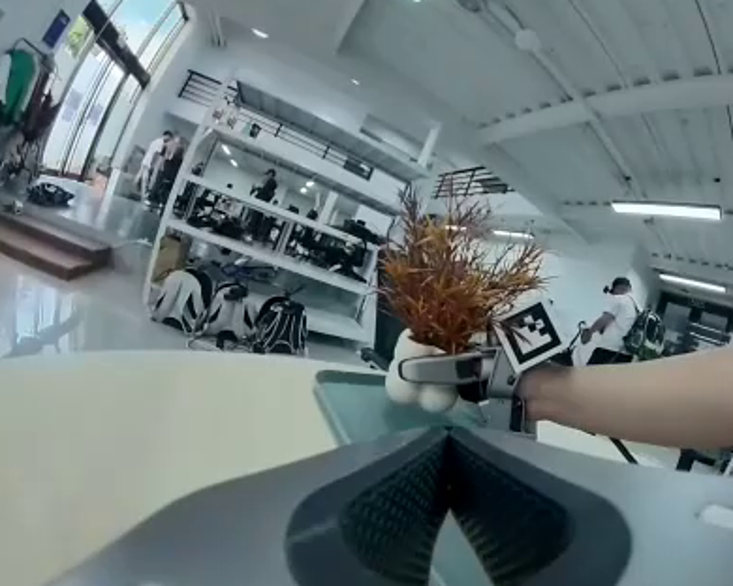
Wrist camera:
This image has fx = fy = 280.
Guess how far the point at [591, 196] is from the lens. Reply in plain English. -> Along the camera's viewing axis, the point at [591, 196] is 3.04 m out.
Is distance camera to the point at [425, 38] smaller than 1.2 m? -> Nope
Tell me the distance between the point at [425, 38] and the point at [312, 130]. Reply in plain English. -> The point at [425, 38] and the point at [312, 130] are 1.33 m apart.
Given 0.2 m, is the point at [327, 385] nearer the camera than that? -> Nope
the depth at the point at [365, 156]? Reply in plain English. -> Relative to the camera, the point at [365, 156] sits at a depth of 2.72 m.
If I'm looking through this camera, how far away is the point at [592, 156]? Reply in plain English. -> Seen from the camera, the point at [592, 156] lies at a depth of 2.28 m.
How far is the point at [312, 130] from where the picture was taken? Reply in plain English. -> Along the camera's viewing axis, the point at [312, 130] is 2.53 m out.
